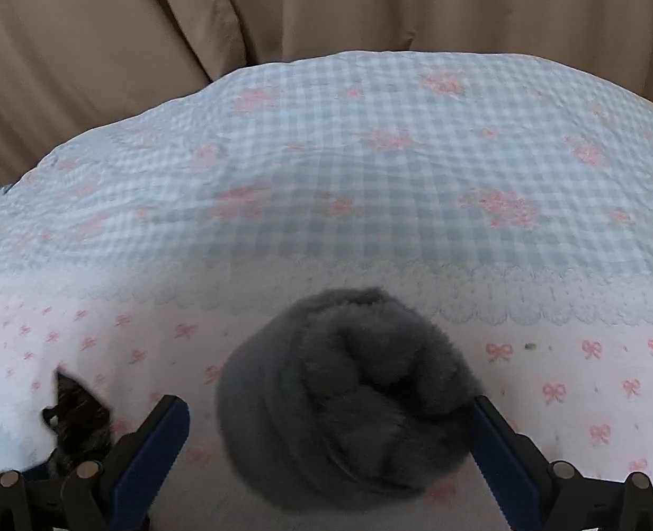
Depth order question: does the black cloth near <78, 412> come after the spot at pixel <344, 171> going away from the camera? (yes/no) no
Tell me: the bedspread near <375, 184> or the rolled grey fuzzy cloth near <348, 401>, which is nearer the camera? the rolled grey fuzzy cloth
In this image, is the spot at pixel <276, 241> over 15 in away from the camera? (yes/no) no
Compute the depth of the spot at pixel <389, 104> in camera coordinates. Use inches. 11 in
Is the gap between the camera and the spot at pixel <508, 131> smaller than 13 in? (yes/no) yes
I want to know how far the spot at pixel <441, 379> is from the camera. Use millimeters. 87 mm
